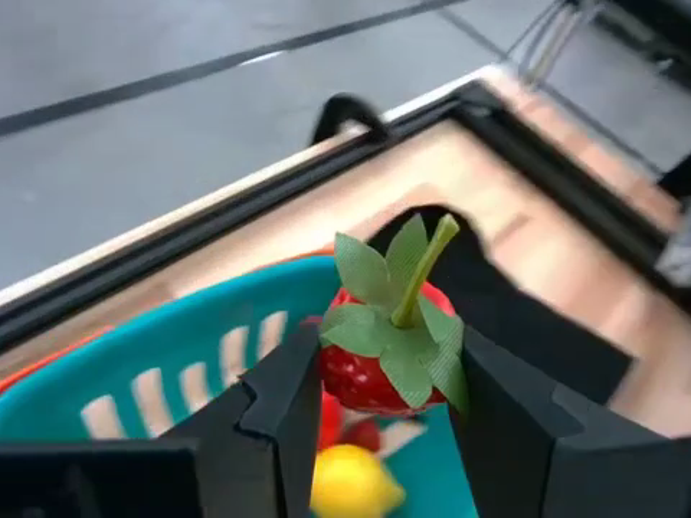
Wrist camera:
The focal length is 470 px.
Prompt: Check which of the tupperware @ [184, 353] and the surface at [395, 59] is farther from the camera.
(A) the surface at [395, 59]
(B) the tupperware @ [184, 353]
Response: (A) the surface at [395, 59]

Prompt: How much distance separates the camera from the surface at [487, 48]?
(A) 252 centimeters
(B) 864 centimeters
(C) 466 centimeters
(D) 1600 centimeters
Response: (A) 252 centimeters

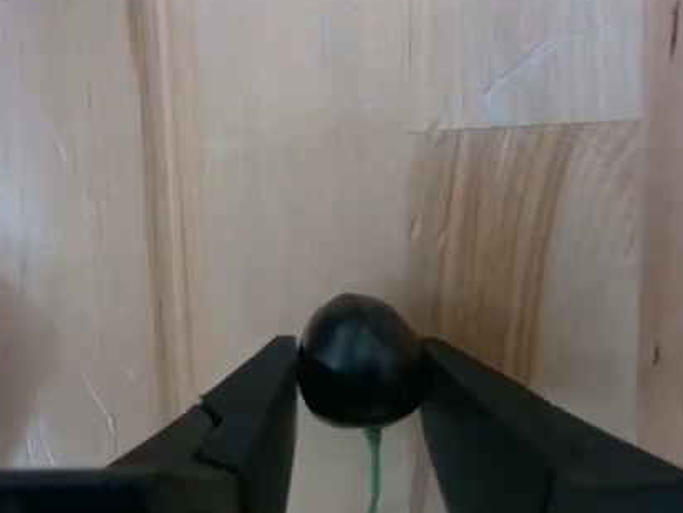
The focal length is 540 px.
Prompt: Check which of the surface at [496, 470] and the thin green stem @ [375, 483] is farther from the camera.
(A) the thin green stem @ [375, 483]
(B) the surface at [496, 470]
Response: (A) the thin green stem @ [375, 483]

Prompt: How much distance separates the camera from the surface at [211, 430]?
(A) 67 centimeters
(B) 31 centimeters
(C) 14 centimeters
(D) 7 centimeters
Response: (D) 7 centimeters

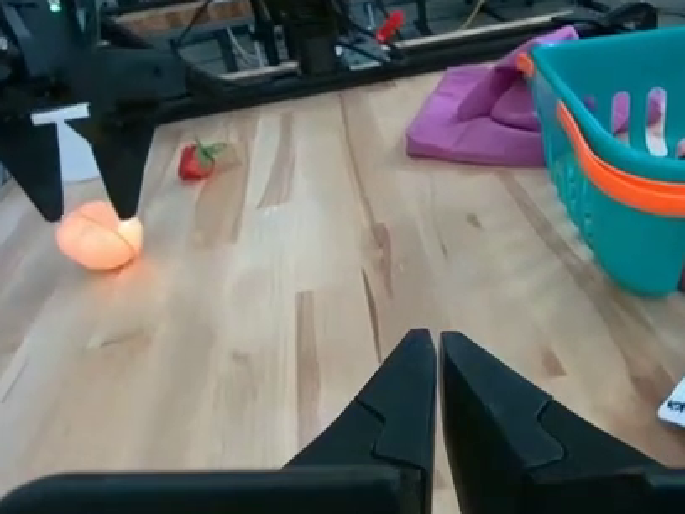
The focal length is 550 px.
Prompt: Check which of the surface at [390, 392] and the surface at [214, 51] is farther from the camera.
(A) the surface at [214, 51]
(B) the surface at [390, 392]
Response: (A) the surface at [214, 51]

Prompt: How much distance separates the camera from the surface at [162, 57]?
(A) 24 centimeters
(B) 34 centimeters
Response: (B) 34 centimeters

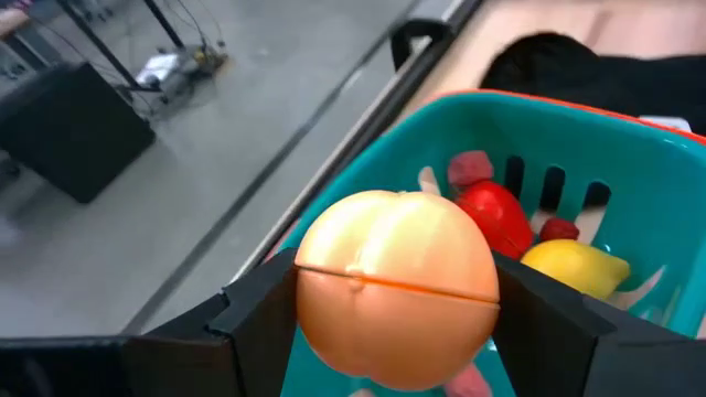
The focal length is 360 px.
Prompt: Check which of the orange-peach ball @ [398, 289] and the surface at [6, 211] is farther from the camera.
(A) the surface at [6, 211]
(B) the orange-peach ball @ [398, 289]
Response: (A) the surface at [6, 211]

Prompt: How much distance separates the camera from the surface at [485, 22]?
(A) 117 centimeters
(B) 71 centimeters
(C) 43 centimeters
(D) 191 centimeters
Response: (C) 43 centimeters

